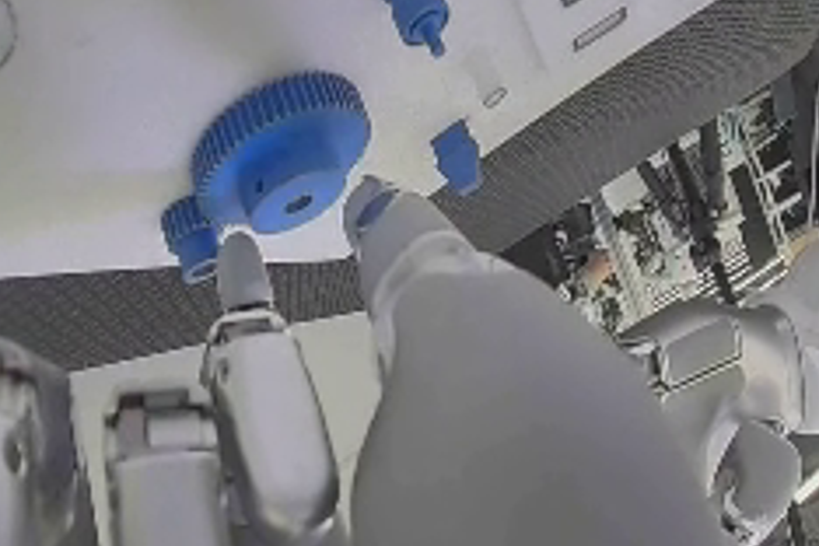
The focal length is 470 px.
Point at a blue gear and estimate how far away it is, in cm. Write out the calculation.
Pixel: (271, 162)
Edge pixels: (196, 183), (369, 125)
Apparent size = sqrt((369 - 196)^2 + (183 - 125)^2) = 182 px
Actual size ≈ 5.8 cm
Distance from the camera = focal length * actual size / apparent size = 470 * 5.8 / 182 = 15.0 cm
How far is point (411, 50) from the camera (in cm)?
14.6
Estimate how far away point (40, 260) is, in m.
0.147
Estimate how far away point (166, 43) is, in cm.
9.6
